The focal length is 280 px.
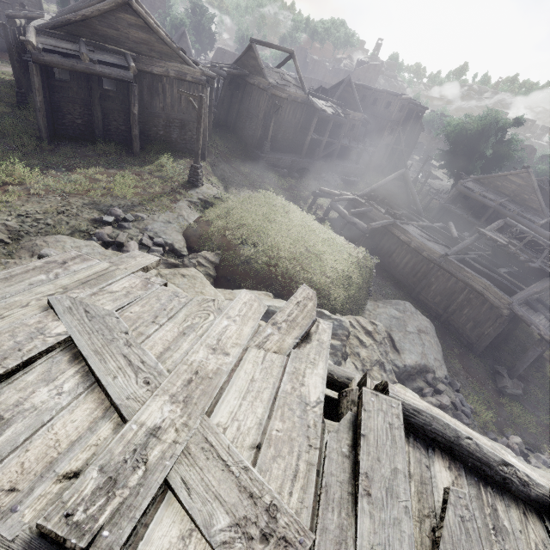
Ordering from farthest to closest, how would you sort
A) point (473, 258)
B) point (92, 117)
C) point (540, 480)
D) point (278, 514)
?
point (473, 258) > point (92, 117) > point (540, 480) > point (278, 514)

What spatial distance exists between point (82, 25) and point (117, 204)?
11338 millimetres

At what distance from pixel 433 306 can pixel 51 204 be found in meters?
22.2

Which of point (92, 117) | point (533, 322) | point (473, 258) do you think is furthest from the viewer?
point (473, 258)

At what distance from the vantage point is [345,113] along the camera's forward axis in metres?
29.8

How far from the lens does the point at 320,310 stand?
10.8m

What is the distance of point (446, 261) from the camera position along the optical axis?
60.1 ft

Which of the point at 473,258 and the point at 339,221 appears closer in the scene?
the point at 473,258

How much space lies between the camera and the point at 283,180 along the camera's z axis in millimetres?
27391

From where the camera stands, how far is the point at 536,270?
20.5 metres

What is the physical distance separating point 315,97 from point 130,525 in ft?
125

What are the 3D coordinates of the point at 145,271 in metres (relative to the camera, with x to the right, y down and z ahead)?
(-2.05, -0.06, 4.36)

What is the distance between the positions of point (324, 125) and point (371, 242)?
1812 centimetres

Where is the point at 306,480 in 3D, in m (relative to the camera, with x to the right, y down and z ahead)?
(0.24, 1.59, 2.12)

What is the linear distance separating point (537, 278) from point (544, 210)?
41.7 ft

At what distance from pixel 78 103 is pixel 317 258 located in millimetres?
17577

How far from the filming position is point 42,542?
149 centimetres

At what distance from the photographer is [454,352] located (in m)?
16.5

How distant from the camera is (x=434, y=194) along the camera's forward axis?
35781 millimetres

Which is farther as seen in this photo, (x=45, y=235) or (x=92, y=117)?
(x=92, y=117)

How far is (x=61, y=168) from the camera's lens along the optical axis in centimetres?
1426

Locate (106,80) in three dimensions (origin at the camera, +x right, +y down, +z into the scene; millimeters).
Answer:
(-16829, -19498, 27547)

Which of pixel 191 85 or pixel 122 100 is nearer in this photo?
pixel 122 100
